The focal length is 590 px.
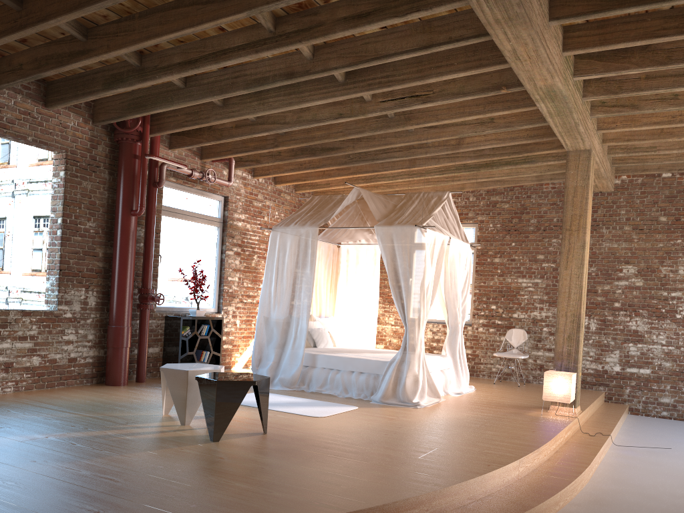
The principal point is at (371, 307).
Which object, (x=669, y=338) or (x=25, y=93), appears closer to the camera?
(x=25, y=93)

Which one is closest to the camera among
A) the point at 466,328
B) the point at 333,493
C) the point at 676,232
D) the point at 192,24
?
the point at 333,493

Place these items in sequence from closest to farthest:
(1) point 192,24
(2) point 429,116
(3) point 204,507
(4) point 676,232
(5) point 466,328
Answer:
1. (3) point 204,507
2. (1) point 192,24
3. (2) point 429,116
4. (4) point 676,232
5. (5) point 466,328

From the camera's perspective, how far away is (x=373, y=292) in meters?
9.24

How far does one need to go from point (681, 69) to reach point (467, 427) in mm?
4007

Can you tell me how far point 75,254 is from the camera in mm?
6820

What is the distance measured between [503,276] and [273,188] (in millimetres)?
4190

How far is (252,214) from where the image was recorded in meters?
9.56

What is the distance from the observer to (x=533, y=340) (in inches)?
384

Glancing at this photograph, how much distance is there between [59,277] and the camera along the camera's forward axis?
21.9ft

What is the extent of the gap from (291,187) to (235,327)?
279 cm

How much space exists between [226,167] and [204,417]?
469 centimetres

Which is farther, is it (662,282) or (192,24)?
(662,282)

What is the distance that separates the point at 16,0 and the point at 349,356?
485 cm

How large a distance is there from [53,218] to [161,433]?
3.40 meters

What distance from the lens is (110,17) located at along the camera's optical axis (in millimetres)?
5014

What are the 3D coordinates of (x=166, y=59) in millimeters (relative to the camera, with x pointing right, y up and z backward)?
(-1946, 2349, -5572)

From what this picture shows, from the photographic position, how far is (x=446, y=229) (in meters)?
8.35

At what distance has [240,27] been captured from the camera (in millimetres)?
5147

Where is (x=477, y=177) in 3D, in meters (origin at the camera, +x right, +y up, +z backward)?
(1.73, 2.12, -9.60)

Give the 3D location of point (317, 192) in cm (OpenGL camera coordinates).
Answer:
(-102, 215, -1104)

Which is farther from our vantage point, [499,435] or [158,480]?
[499,435]

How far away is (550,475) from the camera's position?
4.82 meters
